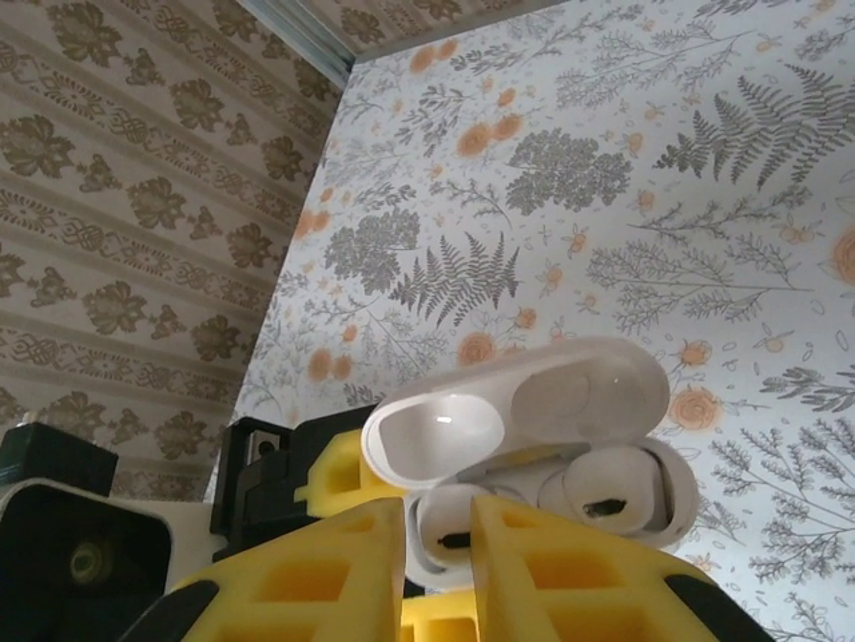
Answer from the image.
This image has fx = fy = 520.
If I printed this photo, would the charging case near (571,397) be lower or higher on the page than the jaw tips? Higher.
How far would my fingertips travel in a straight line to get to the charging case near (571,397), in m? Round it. About 0.03 meters.
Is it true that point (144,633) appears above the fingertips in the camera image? No.
